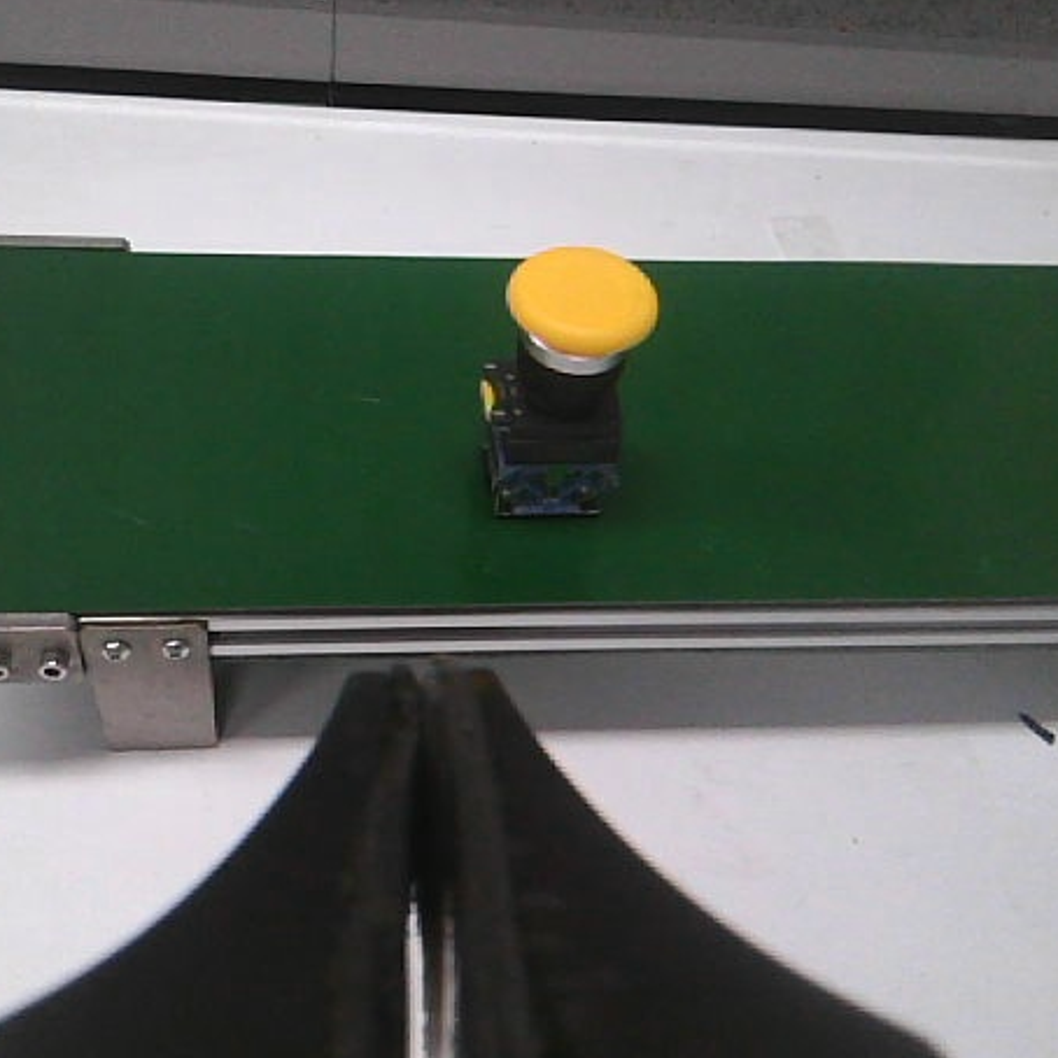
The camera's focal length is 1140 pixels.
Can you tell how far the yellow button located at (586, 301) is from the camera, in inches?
about 11.4 inches
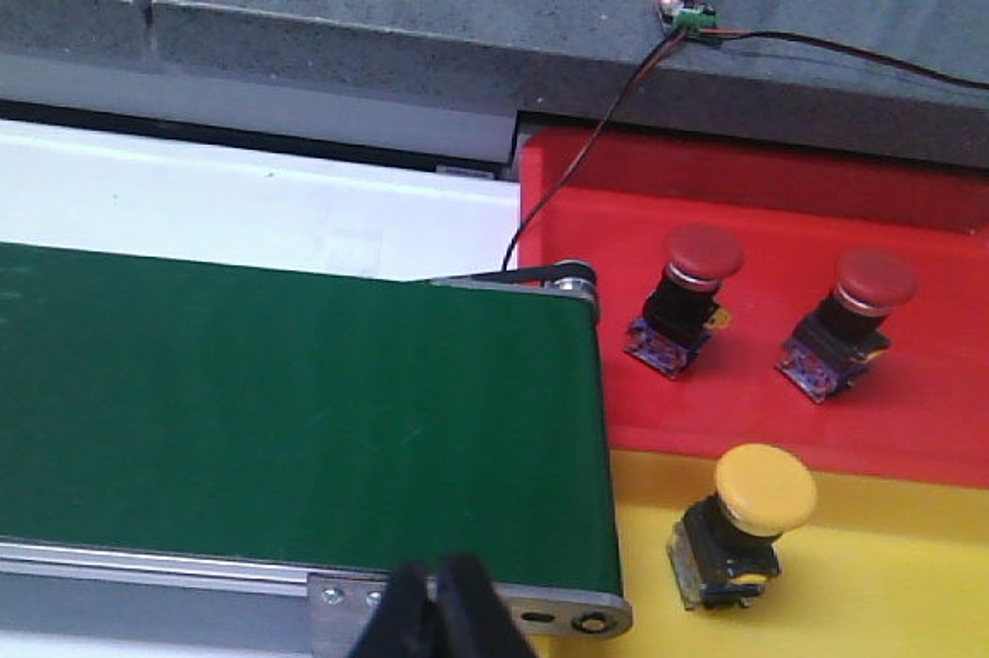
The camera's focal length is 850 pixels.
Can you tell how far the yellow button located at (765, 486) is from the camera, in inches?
about 12.6 inches
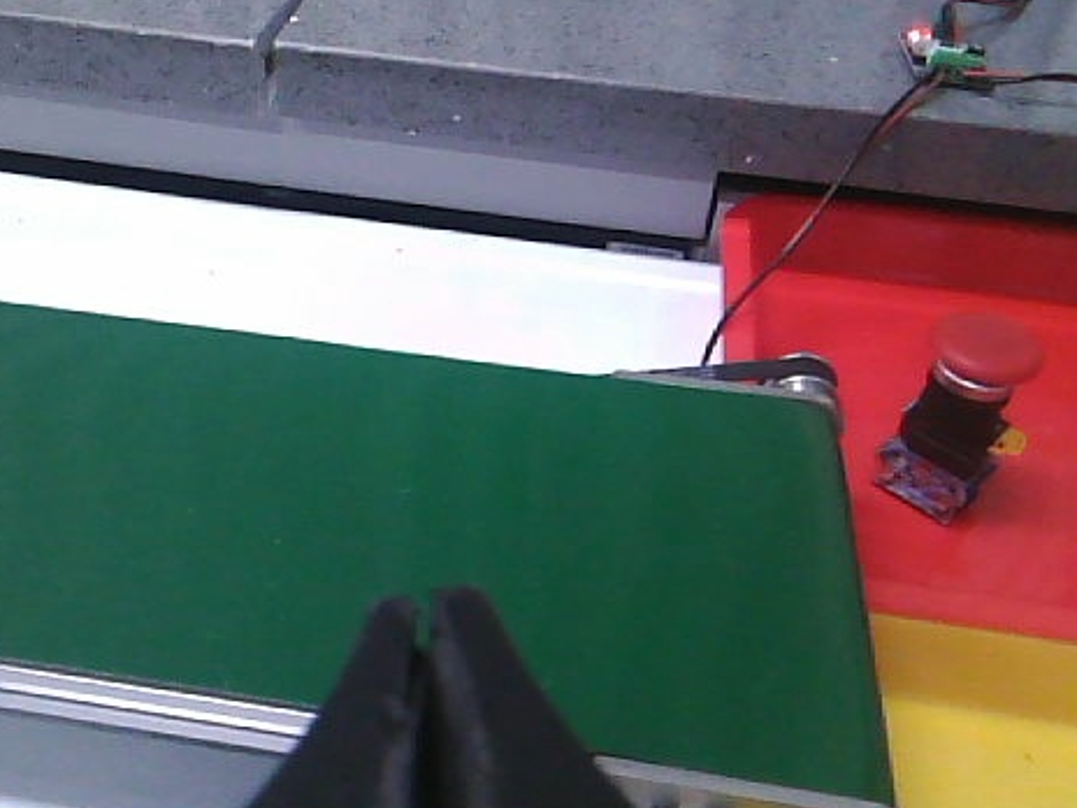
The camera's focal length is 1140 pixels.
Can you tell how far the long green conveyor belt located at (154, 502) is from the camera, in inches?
about 13.9 inches
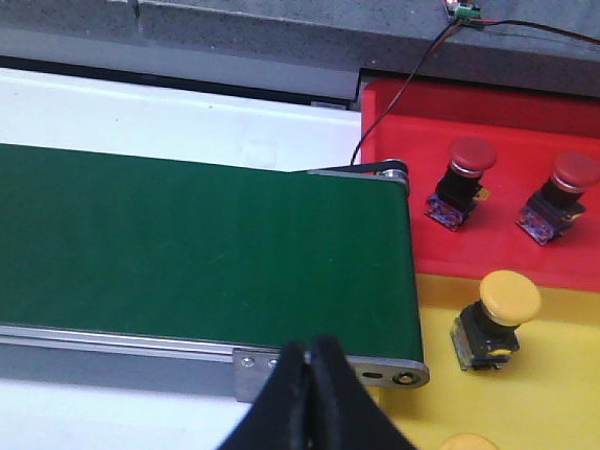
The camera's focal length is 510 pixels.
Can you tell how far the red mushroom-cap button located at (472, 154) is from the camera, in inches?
about 16.0 inches
